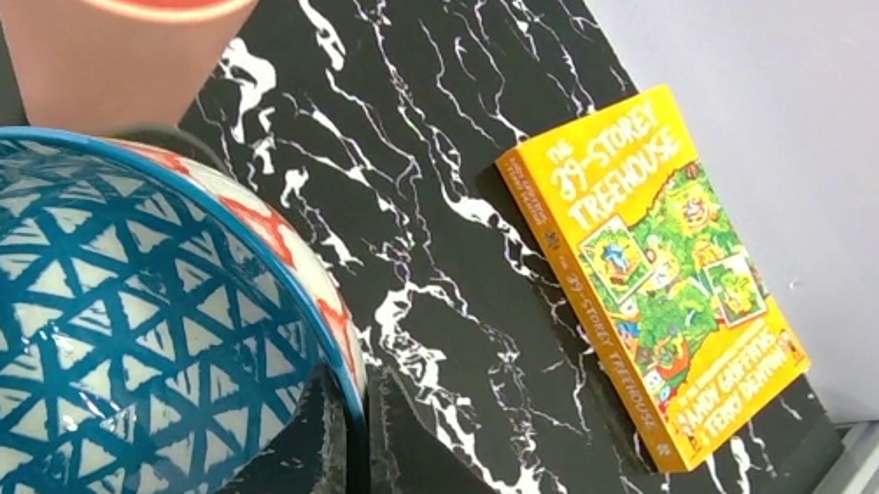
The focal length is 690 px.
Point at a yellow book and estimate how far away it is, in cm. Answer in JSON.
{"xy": [655, 272], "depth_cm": 38.9}
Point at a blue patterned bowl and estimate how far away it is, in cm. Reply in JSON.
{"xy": [67, 324], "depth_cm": 17.5}
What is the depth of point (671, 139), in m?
0.423
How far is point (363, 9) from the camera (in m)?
0.381
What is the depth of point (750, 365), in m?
0.400
